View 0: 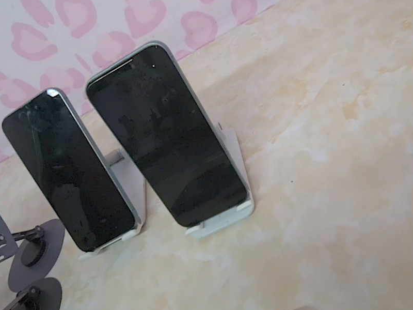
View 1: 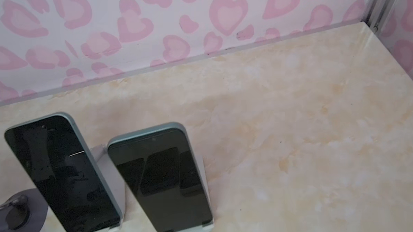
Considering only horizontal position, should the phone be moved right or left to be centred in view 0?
Right
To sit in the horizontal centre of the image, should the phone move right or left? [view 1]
Right
